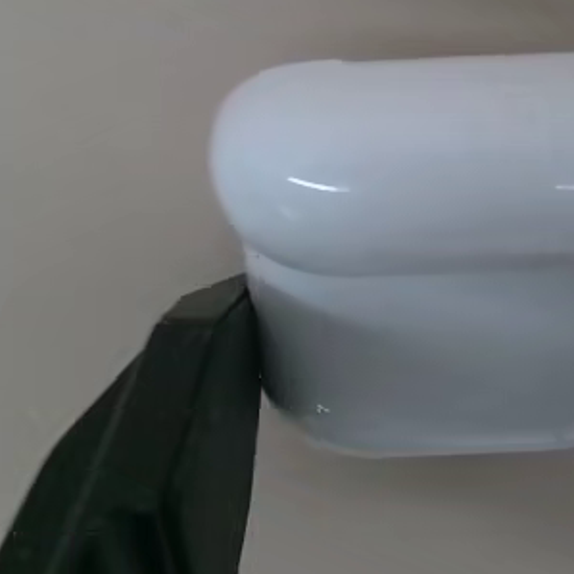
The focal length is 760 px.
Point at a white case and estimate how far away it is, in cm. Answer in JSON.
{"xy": [467, 235], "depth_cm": 7.2}
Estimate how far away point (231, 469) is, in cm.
8.3
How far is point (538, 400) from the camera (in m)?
0.09
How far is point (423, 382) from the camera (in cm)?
8.6
